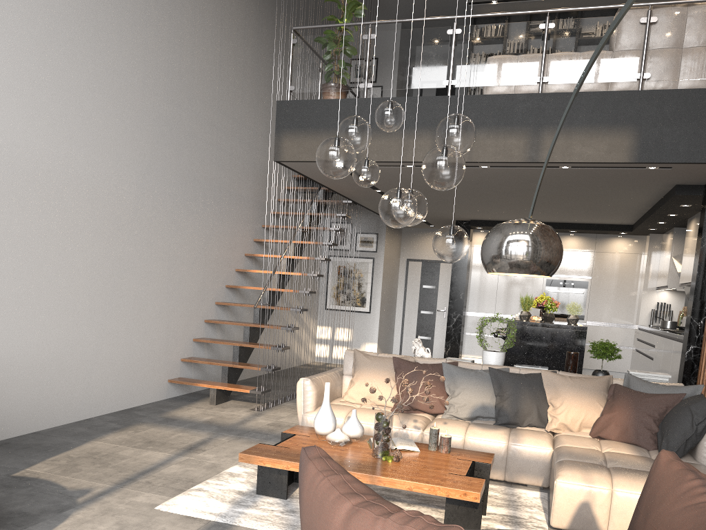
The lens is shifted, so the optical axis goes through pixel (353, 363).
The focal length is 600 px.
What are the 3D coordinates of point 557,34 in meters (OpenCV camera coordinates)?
(1.83, -2.94, 5.39)

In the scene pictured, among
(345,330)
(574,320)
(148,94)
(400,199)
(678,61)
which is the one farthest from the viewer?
(345,330)

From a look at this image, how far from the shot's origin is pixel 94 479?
406 centimetres

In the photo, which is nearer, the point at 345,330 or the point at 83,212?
the point at 83,212

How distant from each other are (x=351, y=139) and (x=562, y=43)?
297 centimetres

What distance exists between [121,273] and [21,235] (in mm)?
1225

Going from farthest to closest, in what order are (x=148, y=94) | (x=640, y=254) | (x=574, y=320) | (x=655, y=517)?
(x=640, y=254) > (x=574, y=320) > (x=148, y=94) > (x=655, y=517)

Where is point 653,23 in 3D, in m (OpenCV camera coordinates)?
(2.56, -2.90, 5.15)

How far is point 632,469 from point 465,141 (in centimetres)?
227

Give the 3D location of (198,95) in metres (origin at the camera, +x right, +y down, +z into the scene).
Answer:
(-1.76, -3.05, 6.88)

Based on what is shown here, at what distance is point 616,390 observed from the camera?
4809mm

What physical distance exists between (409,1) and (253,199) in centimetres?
428

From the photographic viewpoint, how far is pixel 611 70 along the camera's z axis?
5.28 meters

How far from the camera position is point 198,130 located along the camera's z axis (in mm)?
6962

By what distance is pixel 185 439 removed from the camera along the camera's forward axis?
5.24m

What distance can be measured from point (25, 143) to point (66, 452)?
2.45 m

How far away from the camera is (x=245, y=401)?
7042 millimetres

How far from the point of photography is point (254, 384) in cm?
833

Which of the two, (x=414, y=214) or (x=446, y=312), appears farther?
(x=446, y=312)

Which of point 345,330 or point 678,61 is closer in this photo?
point 678,61

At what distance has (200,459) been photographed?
15.3 feet

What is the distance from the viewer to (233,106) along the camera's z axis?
7618mm

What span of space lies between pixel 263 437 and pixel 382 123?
10.1 feet
